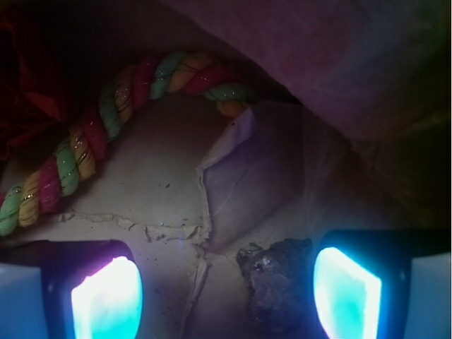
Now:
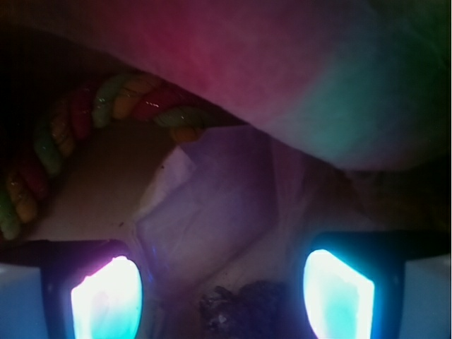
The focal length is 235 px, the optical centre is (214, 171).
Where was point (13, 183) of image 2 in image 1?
[79, 142]
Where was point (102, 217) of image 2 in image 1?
[152, 179]
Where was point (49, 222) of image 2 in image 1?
[104, 181]
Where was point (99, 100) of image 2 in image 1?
[161, 73]
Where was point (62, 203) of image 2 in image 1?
[117, 165]
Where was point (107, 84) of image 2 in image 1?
[167, 60]
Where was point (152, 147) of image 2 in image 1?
[198, 120]
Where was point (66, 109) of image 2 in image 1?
[130, 80]
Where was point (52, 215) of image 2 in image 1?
[108, 175]
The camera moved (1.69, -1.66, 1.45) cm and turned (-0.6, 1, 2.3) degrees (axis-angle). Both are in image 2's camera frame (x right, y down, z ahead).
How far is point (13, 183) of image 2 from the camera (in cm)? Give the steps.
In image 1: (79, 142)
Lens distortion: too large to triangulate
Estimated depth ~ 8.8 cm
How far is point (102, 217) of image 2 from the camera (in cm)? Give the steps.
In image 1: (152, 179)
Lens distortion: small
Without the rotation = (152, 179) rotated by (0.6, -1, -2.3) degrees = (148, 179)
Parallax in x = 148 - 102 = 46 px
Pixels from centre = 148 - 214 = -66 px
Depth = (focal length * move right - pixels from centre * move ahead) / parallax = (235 * 1.69 - (-66) * 1.45) / 46 = (397.15 - (-95.7)) / 46 = 492.85 / 46 = 10.7 cm
